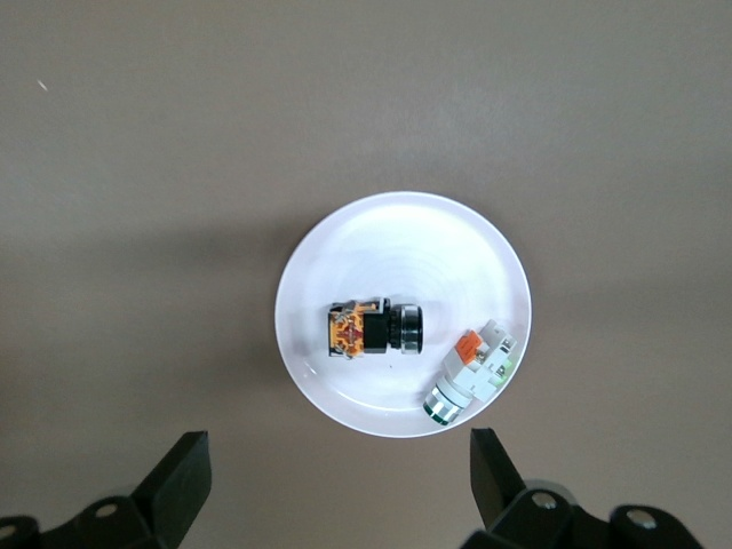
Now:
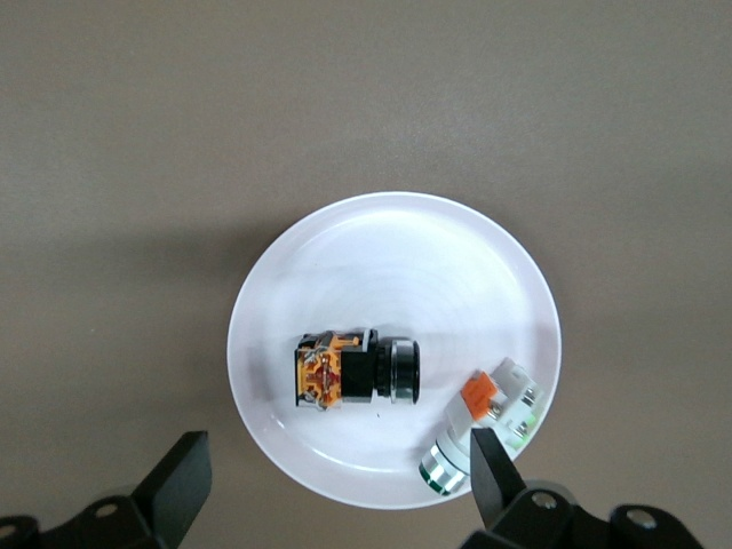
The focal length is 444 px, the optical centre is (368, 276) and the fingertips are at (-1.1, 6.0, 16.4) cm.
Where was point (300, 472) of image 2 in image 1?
[331, 410]
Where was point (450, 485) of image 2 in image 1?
[447, 416]
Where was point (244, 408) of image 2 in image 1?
[288, 360]
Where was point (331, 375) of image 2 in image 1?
[355, 332]
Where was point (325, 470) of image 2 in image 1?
[350, 409]
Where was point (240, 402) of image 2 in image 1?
[285, 355]
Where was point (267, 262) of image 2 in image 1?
[304, 248]
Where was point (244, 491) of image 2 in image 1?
[286, 427]
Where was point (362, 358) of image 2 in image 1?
[379, 319]
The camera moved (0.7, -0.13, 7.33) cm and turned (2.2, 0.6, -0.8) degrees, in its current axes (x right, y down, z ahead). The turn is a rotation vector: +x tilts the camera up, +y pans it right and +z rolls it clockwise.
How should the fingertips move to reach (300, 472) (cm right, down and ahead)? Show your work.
Same point in image 1: (331, 410)
Lens distortion: small
Corrected for the turn = (331, 410) rotated by (-2.2, -0.6, 0.8) degrees = (324, 428)
Parallax in y = 428 - 472 = -44 px
Pixels from centre = 428 - 276 = 152 px
Depth = (focal length * move down - pixels from centre * move ahead) / parallax = (444 * (-0.13) - 152 * 7.33) / (-44) = (-57.72 - 1114.16) / (-44) = -1171.88 / (-44) = 26.6 cm
Right of the camera ≈ -4.1 cm
Down from the camera ≈ 11.9 cm
From the fingertips = (right, down, depth) - fingertips = (-4.1, 11.9, 26.6) - (-1.1, 6.0, 16.4) = (-3.0, 5.9, 10.2) cm
Between the fingers? no
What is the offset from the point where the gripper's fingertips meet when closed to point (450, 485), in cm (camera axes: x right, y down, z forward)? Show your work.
Same point in image 1: (447, 416)
Lens distortion: small
Corrected for the turn = (447, 416) rotated by (-2.2, -0.6, 0.8) degrees = (441, 436)
Parallax in y = 436 - 485 = -49 px
Pixels from centre = 436 - 276 = 160 px
Depth = (focal length * move down - pixels from centre * move ahead) / parallax = (444 * (-0.13) - 160 * 7.33) / (-49) = (-57.72 - 1172.8) / (-49) = -1230.52 / (-49) = 25.1 cm
Right of the camera = (x - centre x) * depth / focal length = (450 - 368) * 25.1 / 444 = 4.6 cm
Down from the camera = (y - centre y) * depth / focal length = (485 - 276) * 25.1 / 444 = 11.8 cm
From the fingertips = (right, down, depth) - fingertips = (4.6, 11.8, 25.1) - (-1.1, 6.0, 16.4) = (5.7, 5.8, 8.7) cm
Between the fingers? no
